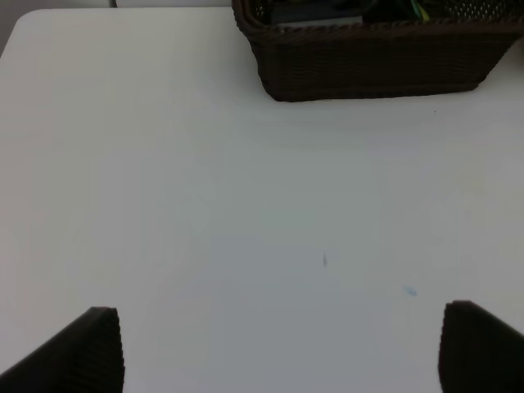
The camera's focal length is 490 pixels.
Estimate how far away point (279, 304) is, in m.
0.40
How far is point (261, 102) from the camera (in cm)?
53.9
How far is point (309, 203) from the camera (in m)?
0.46
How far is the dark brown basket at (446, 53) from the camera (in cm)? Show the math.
Real size ~ 24.5 cm
Edges: (252, 50), (505, 50)
Size in the image = 505 - 252 = 253 px
Depth = focal length * real size / size in the image = 490 * 24.5 / 253 = 47.5 cm
